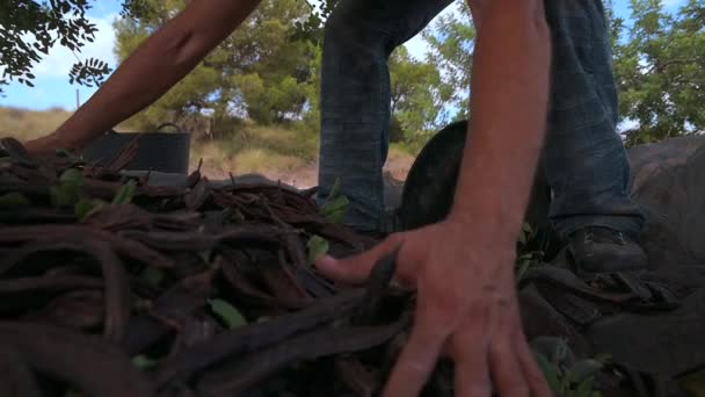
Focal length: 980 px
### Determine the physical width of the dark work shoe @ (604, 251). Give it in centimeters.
9.6 centimeters, roughly.

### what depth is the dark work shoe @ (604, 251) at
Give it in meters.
2.110 meters, roughly.

